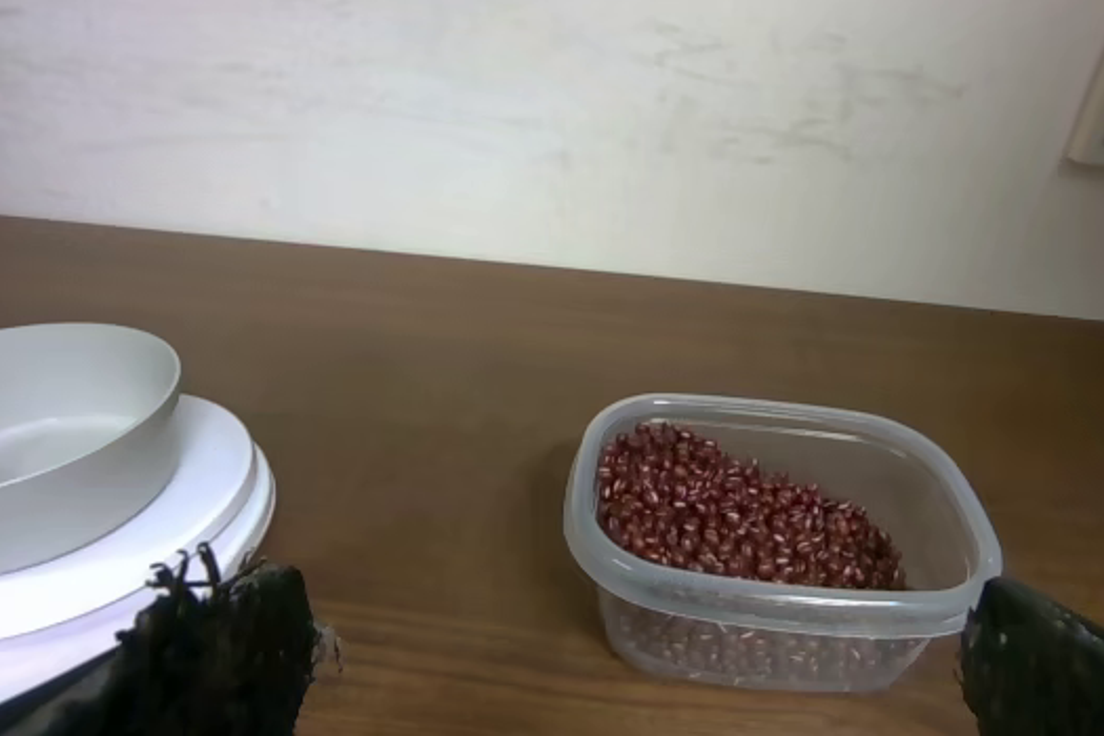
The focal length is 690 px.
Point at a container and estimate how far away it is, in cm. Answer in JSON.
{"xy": [734, 631], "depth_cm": 24.2}
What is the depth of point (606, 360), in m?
0.486
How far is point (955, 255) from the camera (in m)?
0.613
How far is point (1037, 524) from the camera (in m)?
0.373
